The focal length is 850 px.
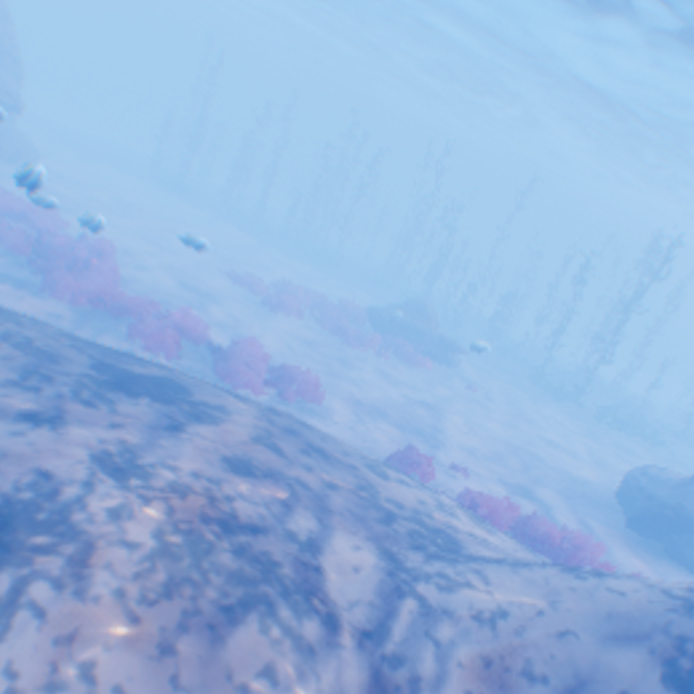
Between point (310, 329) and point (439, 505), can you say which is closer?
point (439, 505)

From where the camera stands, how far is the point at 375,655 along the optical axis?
21.7 ft

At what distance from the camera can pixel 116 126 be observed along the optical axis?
81374 mm

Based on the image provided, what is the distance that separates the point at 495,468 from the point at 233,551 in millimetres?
14466

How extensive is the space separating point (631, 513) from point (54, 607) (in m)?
17.9

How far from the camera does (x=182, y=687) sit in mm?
5643

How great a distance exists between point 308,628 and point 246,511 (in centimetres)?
147

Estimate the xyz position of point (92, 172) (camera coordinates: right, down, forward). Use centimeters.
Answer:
(-1156, -765, 4294)

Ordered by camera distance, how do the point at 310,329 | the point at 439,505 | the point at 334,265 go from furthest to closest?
1. the point at 334,265
2. the point at 310,329
3. the point at 439,505

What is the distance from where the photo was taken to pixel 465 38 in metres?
43.2

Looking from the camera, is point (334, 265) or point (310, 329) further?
point (334, 265)

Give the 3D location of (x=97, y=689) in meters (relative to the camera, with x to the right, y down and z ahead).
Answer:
(-1.59, 2.23, 5.40)

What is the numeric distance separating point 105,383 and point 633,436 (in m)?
28.0

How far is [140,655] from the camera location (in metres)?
5.71

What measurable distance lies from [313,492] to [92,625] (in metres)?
3.34

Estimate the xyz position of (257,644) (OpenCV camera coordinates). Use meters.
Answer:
(-0.65, 2.25, 6.20)

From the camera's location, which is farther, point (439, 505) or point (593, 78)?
point (593, 78)

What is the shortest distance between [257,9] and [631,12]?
47192mm

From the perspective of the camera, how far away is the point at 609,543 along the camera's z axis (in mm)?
18173

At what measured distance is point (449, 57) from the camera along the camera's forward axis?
50074mm

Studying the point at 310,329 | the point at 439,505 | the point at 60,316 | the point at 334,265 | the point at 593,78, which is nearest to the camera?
the point at 439,505

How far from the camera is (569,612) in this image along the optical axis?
7206mm

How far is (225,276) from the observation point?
101 feet
